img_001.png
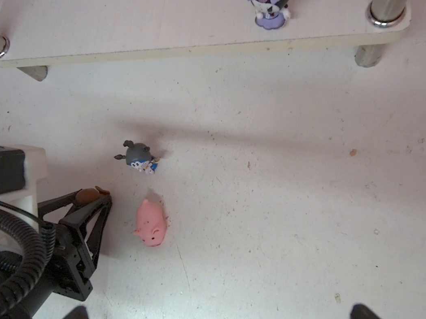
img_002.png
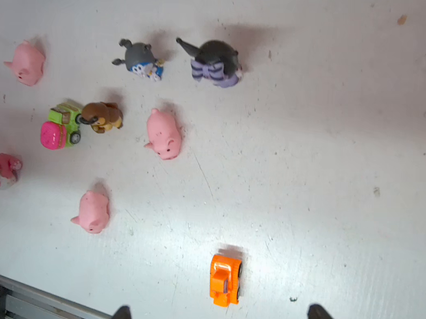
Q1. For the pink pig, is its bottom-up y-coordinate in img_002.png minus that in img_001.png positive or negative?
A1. Positive.

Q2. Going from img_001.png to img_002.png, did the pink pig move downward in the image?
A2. No.

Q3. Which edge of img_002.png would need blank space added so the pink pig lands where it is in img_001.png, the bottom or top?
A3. Top.

